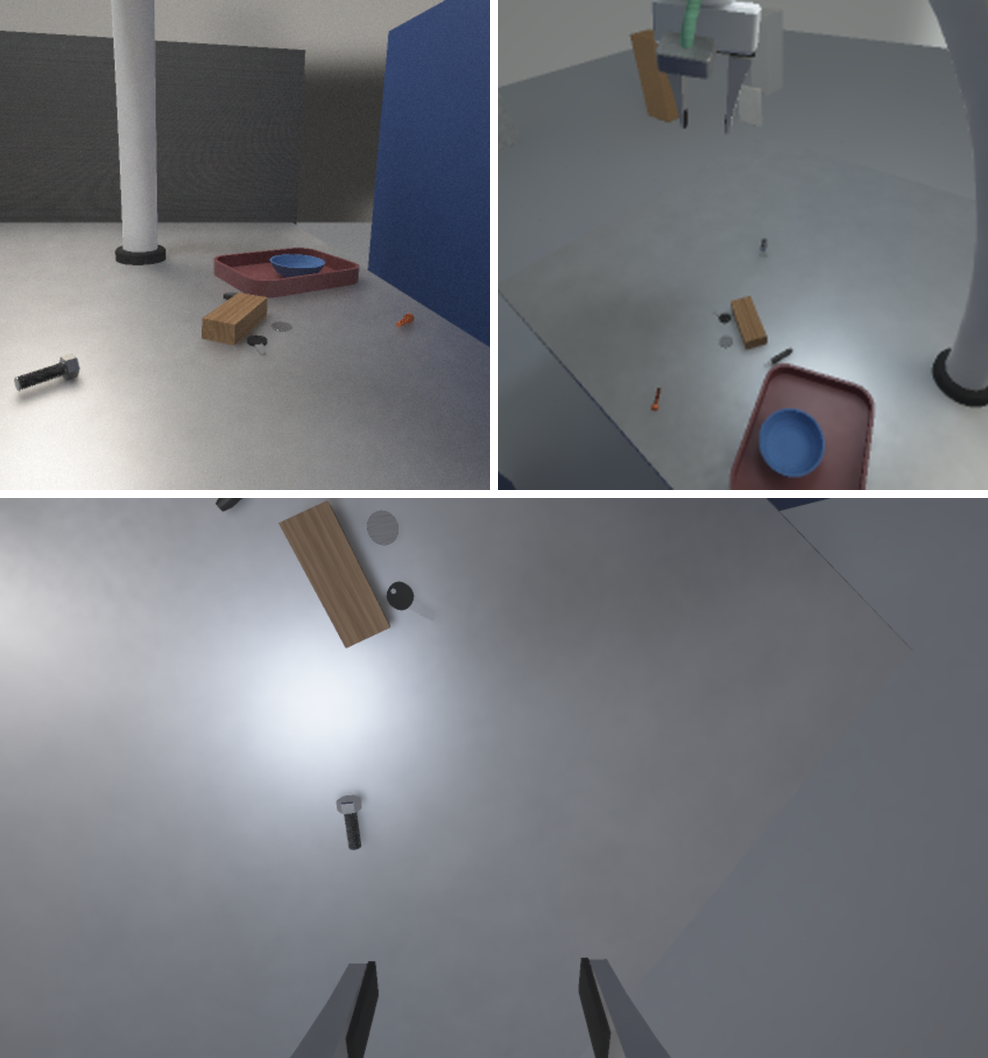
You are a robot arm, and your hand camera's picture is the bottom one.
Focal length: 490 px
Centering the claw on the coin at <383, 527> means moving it 2.8in left and 6.1in up.
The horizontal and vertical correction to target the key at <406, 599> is 2.2in left and 4.0in up.
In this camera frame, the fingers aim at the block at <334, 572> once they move up.
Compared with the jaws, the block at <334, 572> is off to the left.
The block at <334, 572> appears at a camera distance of 14.5in.
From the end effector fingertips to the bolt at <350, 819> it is 12.7in.
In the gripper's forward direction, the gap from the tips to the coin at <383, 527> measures 12.3in.
